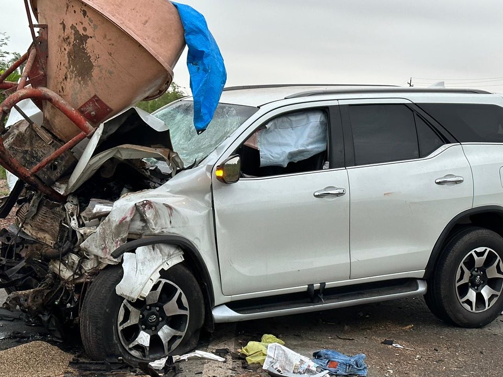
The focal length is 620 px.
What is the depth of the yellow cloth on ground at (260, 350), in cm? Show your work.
Edges: (247, 363), (275, 336)
True span ≈ 28.1 cm
Apparent span = sqrt((275 - 247)^2 + (363 - 336)^2) = 39 px
Distance = focal length * true span / apparent span = 620 * 28.1 / 39 = 446.7 cm
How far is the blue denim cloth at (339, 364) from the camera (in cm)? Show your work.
Edges: (312, 359), (367, 367)
True span ≈ 39.6 cm
Apparent span = sqrt((367 - 312)^2 + (367 - 359)^2) = 56 px
Distance = focal length * true span / apparent span = 620 * 39.6 / 56 = 438.4 cm
